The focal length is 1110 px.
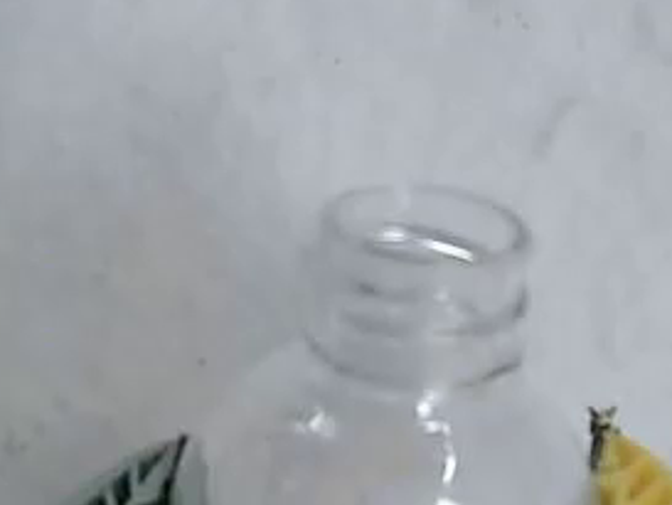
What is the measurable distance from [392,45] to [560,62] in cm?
2.6

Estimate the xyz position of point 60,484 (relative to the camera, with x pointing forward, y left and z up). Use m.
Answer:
(0.175, 0.044, -0.037)

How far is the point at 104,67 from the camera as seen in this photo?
0.18 metres

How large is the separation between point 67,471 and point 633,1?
11.4cm

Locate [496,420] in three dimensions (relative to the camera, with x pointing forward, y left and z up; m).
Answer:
(0.152, -0.022, -0.023)

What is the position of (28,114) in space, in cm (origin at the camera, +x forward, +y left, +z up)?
(18.6, 5.1, 2.3)

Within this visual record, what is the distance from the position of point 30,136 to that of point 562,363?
94 mm

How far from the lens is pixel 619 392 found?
16.2 cm

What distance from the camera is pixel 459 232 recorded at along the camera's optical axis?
16.9 cm

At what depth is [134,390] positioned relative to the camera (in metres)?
0.17

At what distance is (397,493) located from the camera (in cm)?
14.8

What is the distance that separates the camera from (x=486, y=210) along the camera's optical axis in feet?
0.56

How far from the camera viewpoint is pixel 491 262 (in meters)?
0.17

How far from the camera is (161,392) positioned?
0.572 feet

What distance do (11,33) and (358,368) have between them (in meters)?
0.09

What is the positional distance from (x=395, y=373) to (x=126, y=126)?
6.3 centimetres

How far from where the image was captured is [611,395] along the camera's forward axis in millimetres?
163
